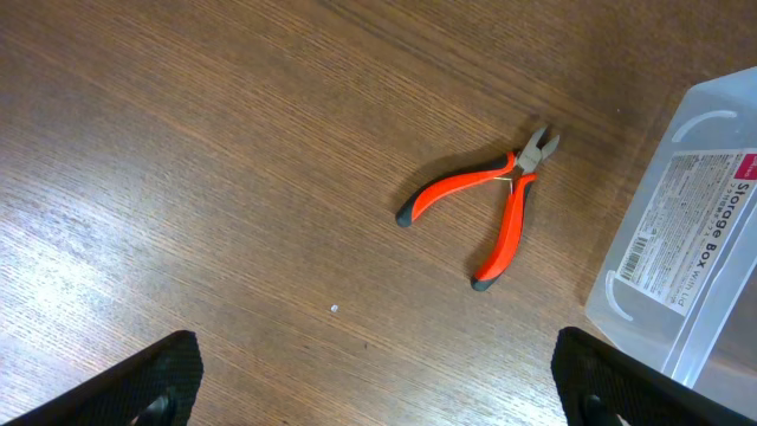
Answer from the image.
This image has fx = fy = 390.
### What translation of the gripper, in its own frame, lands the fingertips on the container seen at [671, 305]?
right 146 mm, down 53 mm, forward 80 mm

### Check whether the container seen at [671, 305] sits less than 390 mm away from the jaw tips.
yep

